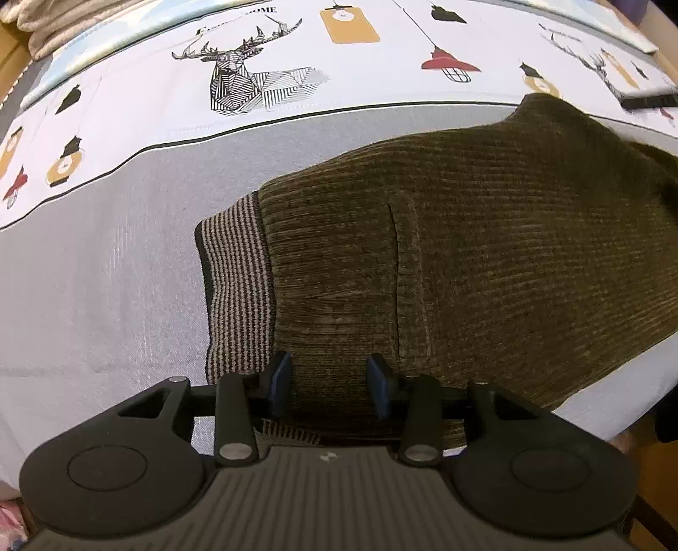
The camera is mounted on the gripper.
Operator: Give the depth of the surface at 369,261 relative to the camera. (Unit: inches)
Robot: 6.8
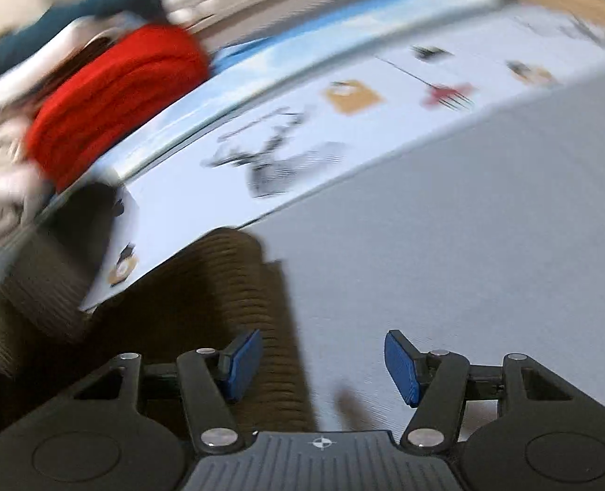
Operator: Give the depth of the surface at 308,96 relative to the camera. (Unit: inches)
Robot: 23.1
